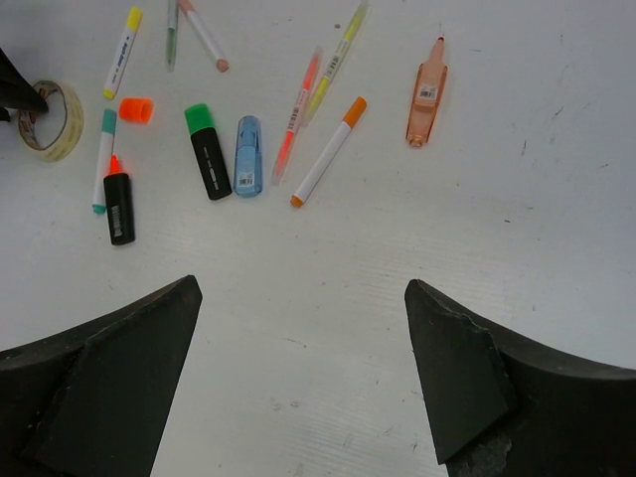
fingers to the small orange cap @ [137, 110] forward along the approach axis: 11.8 inches.
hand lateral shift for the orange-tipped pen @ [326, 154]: Right 0.5 inches.
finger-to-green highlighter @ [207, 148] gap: 11.2 inches.
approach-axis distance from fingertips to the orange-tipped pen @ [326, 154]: 8.7 inches.
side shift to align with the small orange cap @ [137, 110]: Left 7.7 inches.
